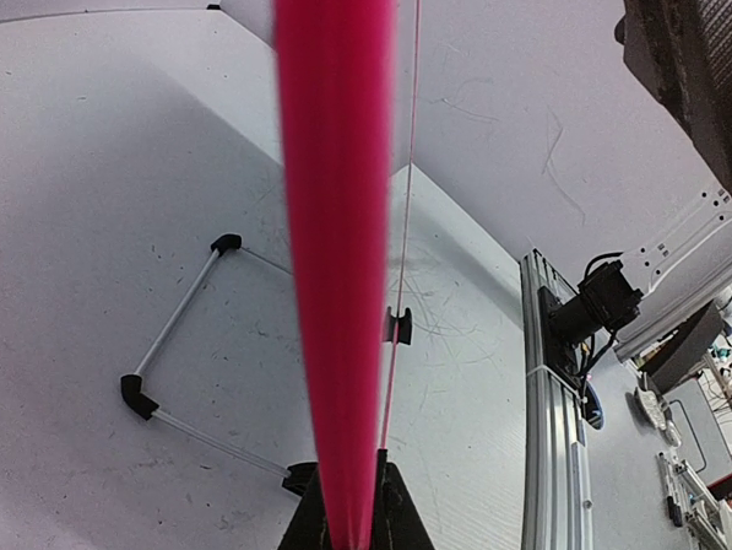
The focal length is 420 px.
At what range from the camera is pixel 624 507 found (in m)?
0.418

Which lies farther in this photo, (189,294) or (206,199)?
(206,199)

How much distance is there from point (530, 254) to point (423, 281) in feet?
1.192

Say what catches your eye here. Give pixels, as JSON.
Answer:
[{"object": "wire stand", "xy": [178, 311]}]

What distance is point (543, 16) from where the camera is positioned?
20.60 inches

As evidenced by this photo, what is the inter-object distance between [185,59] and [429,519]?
0.541 m

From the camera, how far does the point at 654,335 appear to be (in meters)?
0.707

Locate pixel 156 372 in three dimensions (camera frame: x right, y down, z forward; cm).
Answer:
(-11.6, 5.5, 20.8)

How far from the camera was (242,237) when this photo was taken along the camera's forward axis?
317mm

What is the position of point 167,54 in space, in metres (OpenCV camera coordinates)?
(-0.240, -0.265, 0.417)

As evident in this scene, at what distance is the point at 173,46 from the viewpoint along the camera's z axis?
1.431ft

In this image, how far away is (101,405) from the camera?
17.6 centimetres

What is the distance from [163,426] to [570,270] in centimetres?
72.7

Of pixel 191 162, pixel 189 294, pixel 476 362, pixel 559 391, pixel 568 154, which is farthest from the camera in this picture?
pixel 568 154

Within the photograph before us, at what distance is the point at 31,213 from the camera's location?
0.670 feet

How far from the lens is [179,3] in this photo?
1.784 ft

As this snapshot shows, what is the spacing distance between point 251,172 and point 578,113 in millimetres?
524
